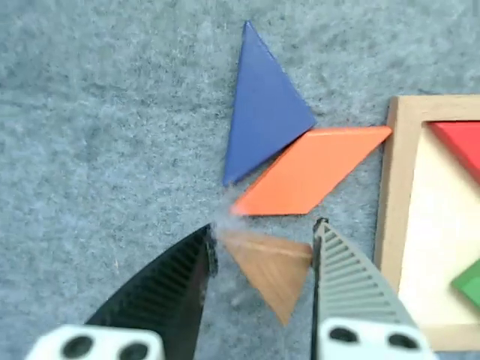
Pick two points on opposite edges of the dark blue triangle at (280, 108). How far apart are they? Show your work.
Real size: about 3.0 cm
Edge pixels: (234, 102), (311, 113)
Size in the image = sqrt((311 - 234)^2 + (113 - 102)^2) = 78 px
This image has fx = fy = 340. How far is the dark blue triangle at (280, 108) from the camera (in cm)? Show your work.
Depth = focal length * real size / size in the image = 340 * 3.0 / 78 = 13.1 cm
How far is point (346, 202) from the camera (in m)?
0.151
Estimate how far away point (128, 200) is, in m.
0.152
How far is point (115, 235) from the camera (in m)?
0.158
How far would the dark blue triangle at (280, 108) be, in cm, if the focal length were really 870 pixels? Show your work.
Depth = focal length * real size / size in the image = 870 * 3.0 / 78 = 33.5 cm
